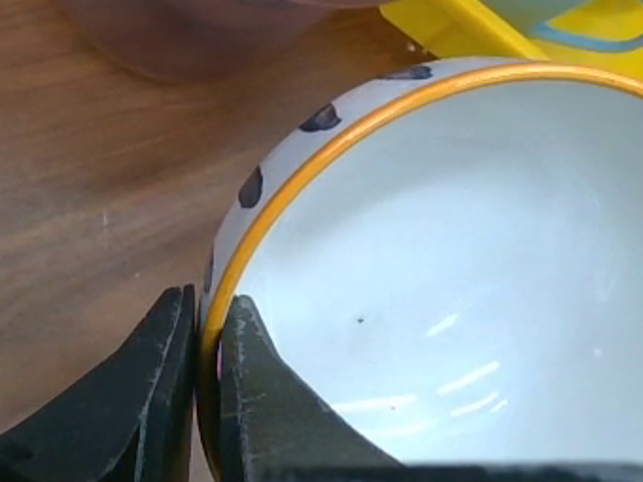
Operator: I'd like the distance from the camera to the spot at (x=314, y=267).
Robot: 16.7 cm
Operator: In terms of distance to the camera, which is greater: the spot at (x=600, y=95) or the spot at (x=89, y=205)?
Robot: the spot at (x=89, y=205)
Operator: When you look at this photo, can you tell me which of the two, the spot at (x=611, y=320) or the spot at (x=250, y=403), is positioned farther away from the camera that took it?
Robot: the spot at (x=611, y=320)
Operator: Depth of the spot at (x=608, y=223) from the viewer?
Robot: 16.9 cm
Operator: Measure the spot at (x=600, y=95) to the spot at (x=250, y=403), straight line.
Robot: 8.8 cm
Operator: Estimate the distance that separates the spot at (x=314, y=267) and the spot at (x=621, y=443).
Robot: 7.5 cm
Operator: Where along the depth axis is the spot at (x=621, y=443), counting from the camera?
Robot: 16.6 cm
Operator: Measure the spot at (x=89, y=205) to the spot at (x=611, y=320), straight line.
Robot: 24.2 cm
